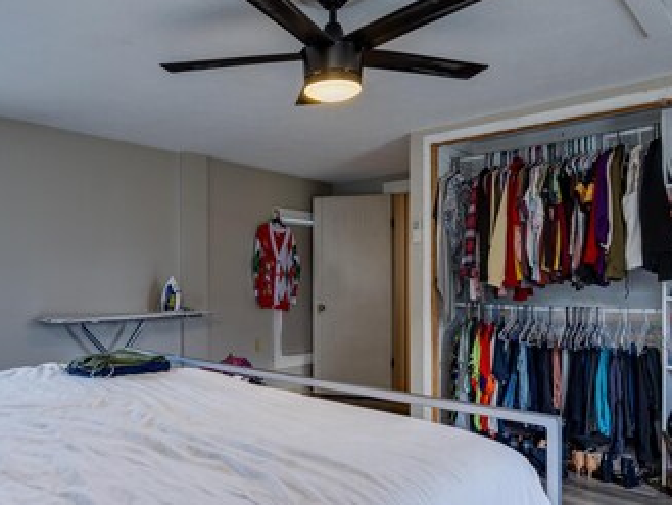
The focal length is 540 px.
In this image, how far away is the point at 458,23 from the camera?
239 centimetres

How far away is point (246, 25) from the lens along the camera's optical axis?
2262mm

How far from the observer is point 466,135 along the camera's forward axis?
3.82 meters

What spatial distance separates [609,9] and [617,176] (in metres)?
1.20

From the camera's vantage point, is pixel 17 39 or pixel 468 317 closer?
pixel 17 39

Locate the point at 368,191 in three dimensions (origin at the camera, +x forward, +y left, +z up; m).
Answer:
(5.93, -0.29, 0.63)

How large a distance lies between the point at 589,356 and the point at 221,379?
7.54 feet

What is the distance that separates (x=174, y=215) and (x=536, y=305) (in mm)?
2772

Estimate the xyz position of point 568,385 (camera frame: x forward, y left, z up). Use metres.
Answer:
(3.42, -1.34, -0.81)

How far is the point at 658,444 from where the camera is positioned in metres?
3.30

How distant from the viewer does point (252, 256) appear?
16.4 feet

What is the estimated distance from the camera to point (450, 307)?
12.7ft

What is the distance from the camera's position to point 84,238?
3637 millimetres

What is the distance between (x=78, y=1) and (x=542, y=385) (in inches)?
128

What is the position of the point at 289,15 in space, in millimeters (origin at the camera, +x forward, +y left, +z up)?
(1663, 156, 700)

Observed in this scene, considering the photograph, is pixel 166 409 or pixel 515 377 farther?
pixel 515 377

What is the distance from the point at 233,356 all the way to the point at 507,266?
2252mm

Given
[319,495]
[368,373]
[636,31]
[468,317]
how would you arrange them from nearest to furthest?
[319,495] < [636,31] < [468,317] < [368,373]

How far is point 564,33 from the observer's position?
2.57 metres

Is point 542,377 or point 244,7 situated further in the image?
point 542,377

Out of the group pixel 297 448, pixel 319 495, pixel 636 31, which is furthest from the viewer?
pixel 636 31

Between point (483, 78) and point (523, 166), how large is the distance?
0.84 meters

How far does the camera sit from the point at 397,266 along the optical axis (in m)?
5.22
